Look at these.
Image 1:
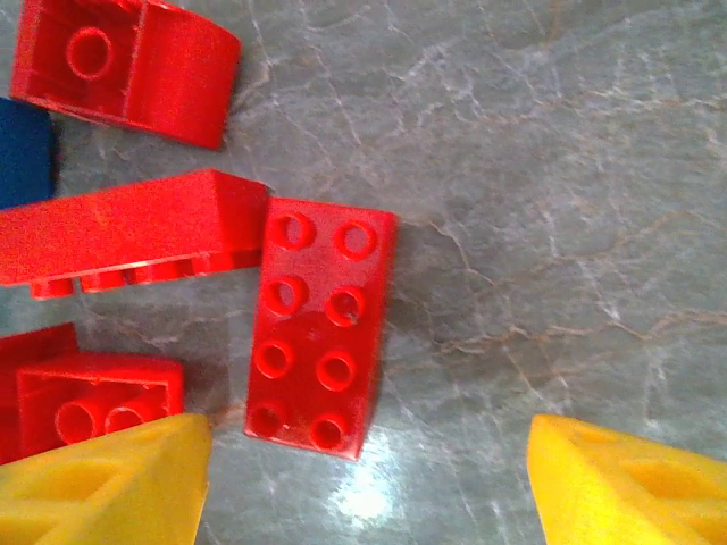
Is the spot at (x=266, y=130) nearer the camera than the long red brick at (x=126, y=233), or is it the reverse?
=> The long red brick at (x=126, y=233) is closest.
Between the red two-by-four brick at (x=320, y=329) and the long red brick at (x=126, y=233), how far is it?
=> Somewhere around 5.2 cm.
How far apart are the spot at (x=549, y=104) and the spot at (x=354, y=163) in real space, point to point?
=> Around 5.4 cm.
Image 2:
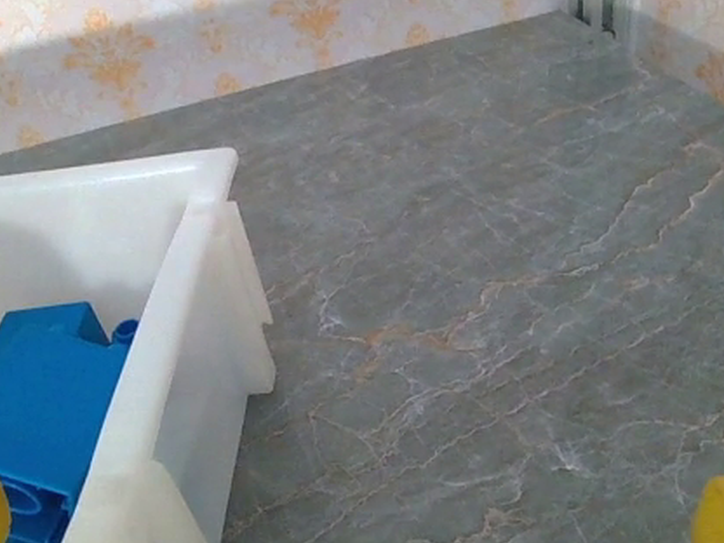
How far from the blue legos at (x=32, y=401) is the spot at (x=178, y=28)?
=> About 35.5 cm, straight-line.
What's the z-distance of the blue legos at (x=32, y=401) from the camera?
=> About 15.9 cm from the camera.
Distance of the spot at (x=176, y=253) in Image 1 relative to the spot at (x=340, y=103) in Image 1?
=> Around 6.1 cm.
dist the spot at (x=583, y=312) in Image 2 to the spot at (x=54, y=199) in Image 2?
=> The distance is about 18.5 cm.
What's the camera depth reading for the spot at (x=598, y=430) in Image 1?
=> About 8.2 cm from the camera.
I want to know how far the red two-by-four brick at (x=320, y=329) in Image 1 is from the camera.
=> Looks like 11.0 cm.
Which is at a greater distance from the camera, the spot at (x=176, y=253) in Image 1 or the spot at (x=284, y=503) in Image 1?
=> That's the spot at (x=284, y=503) in Image 1.
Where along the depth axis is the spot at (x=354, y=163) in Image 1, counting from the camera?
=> 12.6 cm or so.
